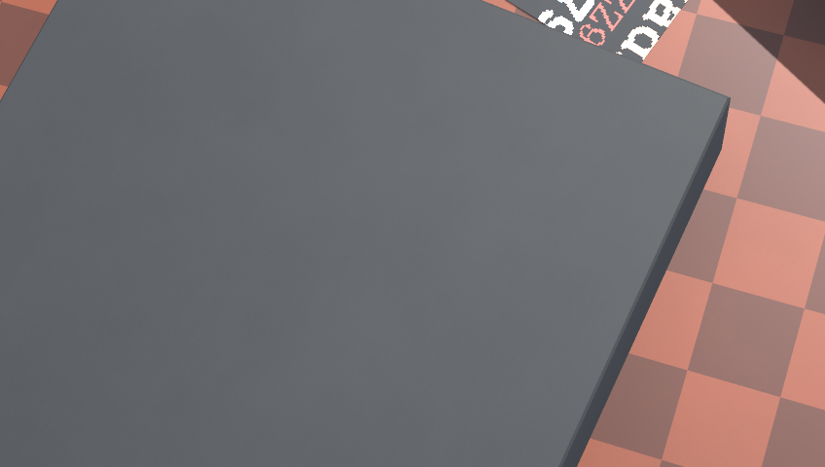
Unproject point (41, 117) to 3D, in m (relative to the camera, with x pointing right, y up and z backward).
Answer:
(-0.114, 0.036, -0.503)

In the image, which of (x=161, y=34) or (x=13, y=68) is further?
(x=13, y=68)

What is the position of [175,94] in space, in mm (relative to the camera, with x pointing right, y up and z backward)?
(-72, 42, -500)

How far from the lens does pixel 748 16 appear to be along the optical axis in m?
0.534

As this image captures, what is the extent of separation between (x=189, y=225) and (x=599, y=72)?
130mm

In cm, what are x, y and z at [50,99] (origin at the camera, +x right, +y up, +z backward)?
(-11.2, 4.1, -50.4)

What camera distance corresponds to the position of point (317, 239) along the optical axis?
0.480 m

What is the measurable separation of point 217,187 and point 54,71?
66mm

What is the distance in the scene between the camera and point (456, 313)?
46.9 centimetres

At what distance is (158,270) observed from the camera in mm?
484

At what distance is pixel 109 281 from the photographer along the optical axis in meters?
0.484

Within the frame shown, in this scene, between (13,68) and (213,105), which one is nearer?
(213,105)

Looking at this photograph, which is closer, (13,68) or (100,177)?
(100,177)

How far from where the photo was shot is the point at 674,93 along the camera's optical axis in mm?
480

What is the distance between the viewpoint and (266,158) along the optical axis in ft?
1.607

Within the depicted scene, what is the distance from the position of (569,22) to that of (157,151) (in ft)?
0.473

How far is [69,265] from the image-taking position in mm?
487

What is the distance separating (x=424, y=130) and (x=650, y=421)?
0.113 m

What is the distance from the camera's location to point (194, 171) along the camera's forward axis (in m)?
0.491

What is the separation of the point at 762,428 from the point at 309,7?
188 mm

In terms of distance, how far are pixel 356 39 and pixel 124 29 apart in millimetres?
74
